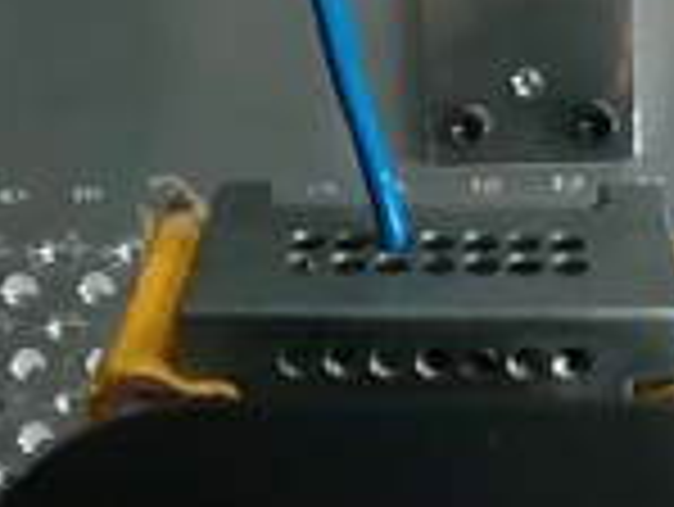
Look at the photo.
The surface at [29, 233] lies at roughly 35.3 cm from the camera.
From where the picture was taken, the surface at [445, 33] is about 32.0 cm away.
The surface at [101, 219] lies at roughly 34.9 cm from the camera.
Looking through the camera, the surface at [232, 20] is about 33.1 cm away.
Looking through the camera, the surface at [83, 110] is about 34.3 cm away.
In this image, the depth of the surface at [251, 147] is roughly 33.8 cm.
